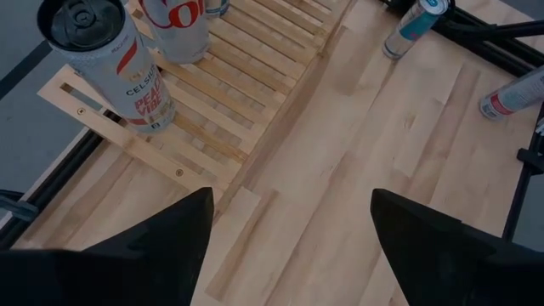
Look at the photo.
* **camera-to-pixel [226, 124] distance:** 33.6 cm.
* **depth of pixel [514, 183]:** 55.5 cm.
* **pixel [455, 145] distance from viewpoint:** 56.1 cm.
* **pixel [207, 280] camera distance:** 44.1 cm.
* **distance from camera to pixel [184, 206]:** 8.4 cm.
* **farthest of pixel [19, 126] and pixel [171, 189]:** Pixel [19, 126].
